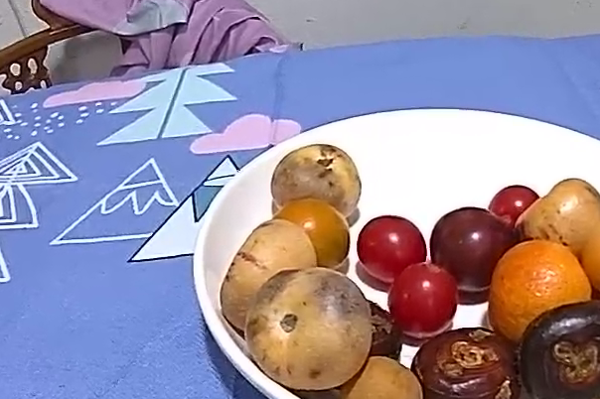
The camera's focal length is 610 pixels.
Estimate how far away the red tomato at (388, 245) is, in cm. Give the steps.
Physical size ≈ 3.1 cm
Opposite edges: (359, 266), (416, 227)
Size in pixels = √((416 − 359)² + (266 − 227)²) = 69 px
Depth = focal length × physical size / size in pixels = 610 × 3.1 / 69 = 27.4 cm
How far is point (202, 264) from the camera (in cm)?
25.2
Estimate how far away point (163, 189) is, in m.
0.373
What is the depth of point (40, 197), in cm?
37.0
